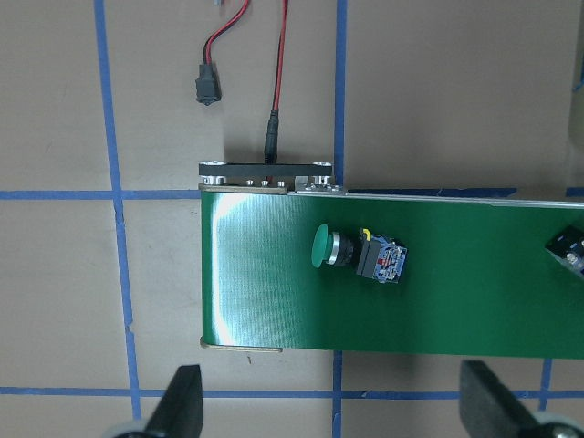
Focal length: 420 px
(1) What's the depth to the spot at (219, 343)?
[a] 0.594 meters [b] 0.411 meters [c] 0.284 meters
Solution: [b] 0.411 meters
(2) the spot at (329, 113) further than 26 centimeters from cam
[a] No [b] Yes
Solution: [b] Yes
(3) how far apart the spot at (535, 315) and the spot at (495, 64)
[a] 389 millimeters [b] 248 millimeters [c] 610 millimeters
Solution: [b] 248 millimeters
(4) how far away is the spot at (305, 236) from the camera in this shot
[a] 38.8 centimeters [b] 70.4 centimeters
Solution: [a] 38.8 centimeters
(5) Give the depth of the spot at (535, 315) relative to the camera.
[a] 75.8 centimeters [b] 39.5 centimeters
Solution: [b] 39.5 centimeters
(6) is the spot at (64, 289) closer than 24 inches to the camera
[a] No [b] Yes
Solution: [b] Yes
